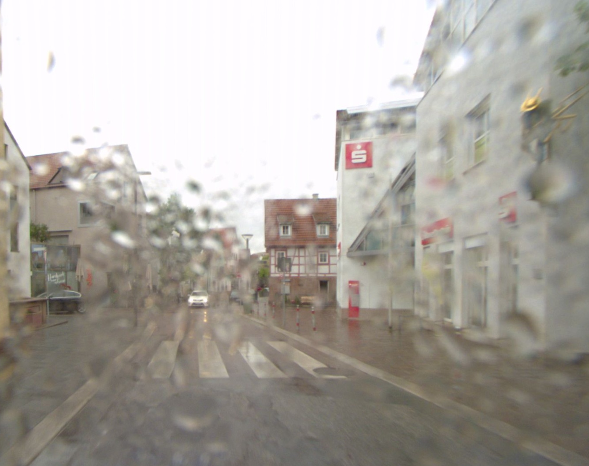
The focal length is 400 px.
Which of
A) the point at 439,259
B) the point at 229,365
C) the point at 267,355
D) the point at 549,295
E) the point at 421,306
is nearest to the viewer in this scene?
the point at 229,365

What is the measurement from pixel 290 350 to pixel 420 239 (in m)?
8.39

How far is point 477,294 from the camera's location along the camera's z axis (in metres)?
13.0

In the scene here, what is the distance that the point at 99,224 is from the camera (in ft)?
111

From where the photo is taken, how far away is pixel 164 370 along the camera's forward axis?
24.2 ft

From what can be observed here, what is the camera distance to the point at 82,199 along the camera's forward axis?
3418cm

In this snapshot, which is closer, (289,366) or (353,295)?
(289,366)

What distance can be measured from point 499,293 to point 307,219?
30964 millimetres

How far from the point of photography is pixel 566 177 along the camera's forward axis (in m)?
9.39

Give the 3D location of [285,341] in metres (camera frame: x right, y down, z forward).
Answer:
(-0.38, 3.50, 13.01)

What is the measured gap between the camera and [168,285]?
39751mm

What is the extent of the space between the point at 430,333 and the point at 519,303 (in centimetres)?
522

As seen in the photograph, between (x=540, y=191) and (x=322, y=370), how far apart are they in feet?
17.4

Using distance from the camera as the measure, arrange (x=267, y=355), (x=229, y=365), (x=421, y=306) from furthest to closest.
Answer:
(x=421, y=306) > (x=267, y=355) > (x=229, y=365)

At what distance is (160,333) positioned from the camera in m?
13.6

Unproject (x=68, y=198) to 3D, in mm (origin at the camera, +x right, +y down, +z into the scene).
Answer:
(-21046, -3463, 34283)

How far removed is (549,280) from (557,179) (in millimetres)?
1937

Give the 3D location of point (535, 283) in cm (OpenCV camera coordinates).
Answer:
(472, 114, 972)

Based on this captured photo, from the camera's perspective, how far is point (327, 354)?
10404mm

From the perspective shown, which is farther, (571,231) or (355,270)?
(355,270)

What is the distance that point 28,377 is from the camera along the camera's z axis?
19.4 ft

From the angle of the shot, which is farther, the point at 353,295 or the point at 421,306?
the point at 353,295

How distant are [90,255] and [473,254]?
103ft
